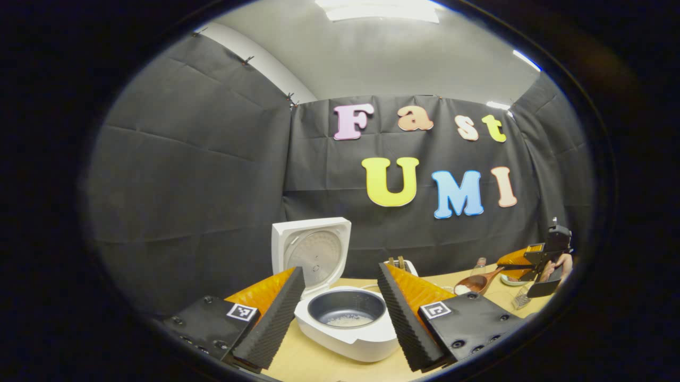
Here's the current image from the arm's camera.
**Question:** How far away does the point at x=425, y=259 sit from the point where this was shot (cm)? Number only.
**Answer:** 84.3

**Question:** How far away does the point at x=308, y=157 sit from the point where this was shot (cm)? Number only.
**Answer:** 112.8

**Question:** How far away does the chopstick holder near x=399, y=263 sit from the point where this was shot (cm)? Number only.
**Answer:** 61.3

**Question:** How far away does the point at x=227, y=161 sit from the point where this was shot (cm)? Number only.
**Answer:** 67.8

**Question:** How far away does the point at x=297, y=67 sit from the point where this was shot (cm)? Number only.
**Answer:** 187.6

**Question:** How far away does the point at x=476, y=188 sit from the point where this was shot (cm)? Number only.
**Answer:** 81.5

